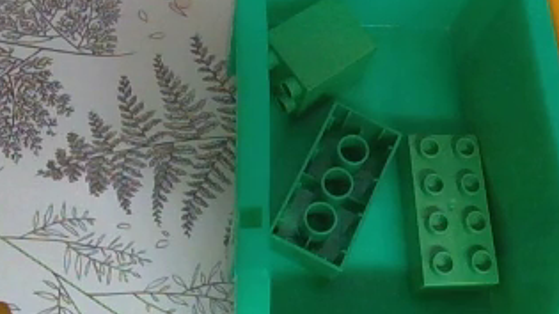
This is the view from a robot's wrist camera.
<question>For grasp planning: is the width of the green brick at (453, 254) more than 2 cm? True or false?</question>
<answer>true</answer>
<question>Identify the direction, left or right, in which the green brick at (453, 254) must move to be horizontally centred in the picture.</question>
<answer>left</answer>
